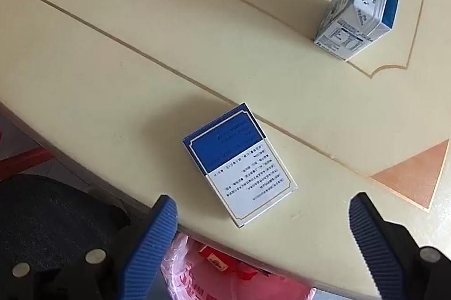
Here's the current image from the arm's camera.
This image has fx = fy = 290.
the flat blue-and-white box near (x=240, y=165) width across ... 60 mm.
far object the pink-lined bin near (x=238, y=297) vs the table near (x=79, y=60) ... The pink-lined bin.
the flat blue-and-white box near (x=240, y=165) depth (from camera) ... 230 mm.
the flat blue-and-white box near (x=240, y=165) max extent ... 85 mm.
